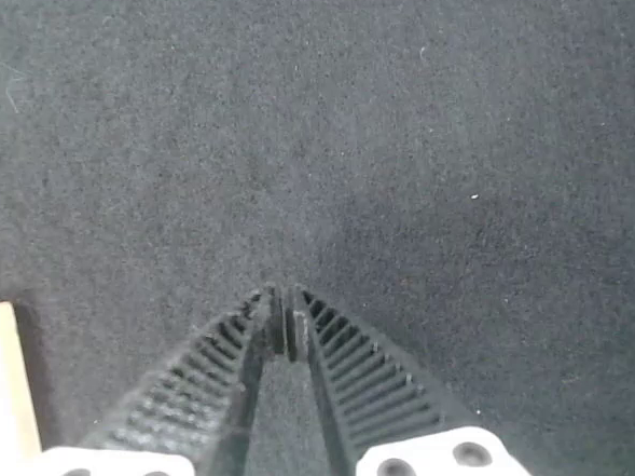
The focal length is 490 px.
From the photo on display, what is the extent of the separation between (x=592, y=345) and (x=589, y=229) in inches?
1.32

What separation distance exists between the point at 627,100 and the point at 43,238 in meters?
0.179

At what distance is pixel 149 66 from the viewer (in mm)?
151

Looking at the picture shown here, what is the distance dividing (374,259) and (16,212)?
113mm

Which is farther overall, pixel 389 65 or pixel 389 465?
pixel 389 65

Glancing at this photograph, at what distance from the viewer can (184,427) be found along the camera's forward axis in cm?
8.2

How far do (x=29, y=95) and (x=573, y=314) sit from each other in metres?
0.177

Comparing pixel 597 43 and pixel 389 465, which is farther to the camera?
pixel 597 43

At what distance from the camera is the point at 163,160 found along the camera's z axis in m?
0.151

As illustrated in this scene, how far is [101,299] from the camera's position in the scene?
6.01 inches

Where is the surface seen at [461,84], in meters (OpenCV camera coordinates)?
(0.042, -0.045, 0.144)

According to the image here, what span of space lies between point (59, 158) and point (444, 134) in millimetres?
118

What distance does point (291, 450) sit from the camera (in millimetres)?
148

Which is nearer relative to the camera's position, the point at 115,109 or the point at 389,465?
the point at 389,465

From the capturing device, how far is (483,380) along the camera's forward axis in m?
0.143

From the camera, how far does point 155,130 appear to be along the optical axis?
0.151 metres

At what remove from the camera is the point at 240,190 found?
0.488 ft

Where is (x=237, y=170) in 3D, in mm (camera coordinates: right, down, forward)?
(-24, -21, 149)

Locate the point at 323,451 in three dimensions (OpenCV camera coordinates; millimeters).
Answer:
(2, 64, 148)

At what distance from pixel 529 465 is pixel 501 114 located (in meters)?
0.102

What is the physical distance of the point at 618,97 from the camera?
14.0 centimetres
